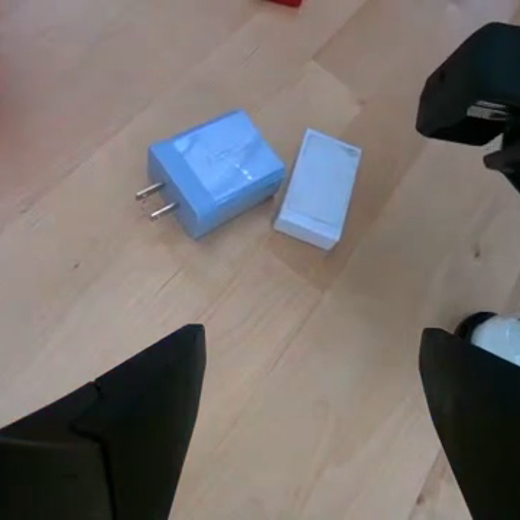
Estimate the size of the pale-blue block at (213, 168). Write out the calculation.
Real span ≈ 5.9 cm
Endpoints: (164, 197), (265, 140)
Apparent span = √((265 − 164)² + (197 − 140)²) = 116 px
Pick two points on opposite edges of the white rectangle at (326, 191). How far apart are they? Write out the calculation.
Real span ≈ 3.5 cm
Endpoints: (291, 180), (350, 200)
Apparent span = √((350 − 291)² + (200 − 180)²) = 62 px
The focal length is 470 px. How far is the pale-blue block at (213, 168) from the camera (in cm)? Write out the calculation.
Depth = focal length × real span ÷ apparent span = 470 × 5.9 ÷ 116 = 23.9 cm
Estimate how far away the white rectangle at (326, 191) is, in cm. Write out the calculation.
Depth = focal length × real span ÷ apparent span = 470 × 3.5 ÷ 62 = 26.5 cm
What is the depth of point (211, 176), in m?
0.23
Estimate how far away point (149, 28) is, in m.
0.28
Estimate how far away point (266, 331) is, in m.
0.24
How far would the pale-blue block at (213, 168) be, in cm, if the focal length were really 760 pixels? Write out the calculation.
Depth = focal length × real span ÷ apparent span = 760 × 5.9 ÷ 116 = 38.7 cm
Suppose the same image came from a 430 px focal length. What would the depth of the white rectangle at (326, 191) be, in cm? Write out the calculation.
Depth = focal length × real span ÷ apparent span = 430 × 3.5 ÷ 62 = 24.3 cm
